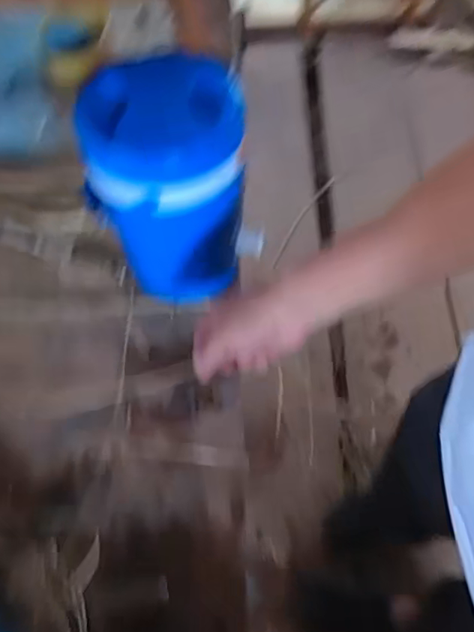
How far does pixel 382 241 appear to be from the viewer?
0.433 metres

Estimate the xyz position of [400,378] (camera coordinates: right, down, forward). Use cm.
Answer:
(43.1, 16.6, 142.1)

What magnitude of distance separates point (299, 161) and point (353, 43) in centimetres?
44.8

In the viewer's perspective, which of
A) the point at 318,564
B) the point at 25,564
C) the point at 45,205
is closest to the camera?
the point at 25,564

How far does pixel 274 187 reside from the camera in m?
1.856

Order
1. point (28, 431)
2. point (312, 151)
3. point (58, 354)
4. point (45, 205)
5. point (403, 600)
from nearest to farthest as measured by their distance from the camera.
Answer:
point (28, 431) < point (58, 354) < point (45, 205) < point (403, 600) < point (312, 151)

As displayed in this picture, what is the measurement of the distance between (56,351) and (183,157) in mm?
315

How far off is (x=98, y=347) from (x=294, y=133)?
1.378 meters

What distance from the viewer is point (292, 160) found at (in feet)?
6.056

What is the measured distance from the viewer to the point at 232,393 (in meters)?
0.616

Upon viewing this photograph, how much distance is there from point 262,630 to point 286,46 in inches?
69.61

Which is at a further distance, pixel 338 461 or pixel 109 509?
pixel 338 461

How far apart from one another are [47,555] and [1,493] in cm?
9.7

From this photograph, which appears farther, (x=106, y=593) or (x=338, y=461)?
(x=338, y=461)

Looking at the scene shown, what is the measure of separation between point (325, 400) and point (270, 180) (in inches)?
35.34

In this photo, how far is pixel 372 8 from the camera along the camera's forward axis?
2038 millimetres

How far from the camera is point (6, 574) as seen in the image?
0.533 meters

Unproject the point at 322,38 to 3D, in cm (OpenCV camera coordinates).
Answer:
(29.5, -96.4, 187.5)

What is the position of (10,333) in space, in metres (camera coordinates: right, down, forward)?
(-0.299, 0.024, 0.700)

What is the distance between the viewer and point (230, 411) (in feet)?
2.007

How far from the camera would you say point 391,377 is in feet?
4.676

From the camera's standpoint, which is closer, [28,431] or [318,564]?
[28,431]

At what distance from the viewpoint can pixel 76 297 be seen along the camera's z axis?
2.313ft
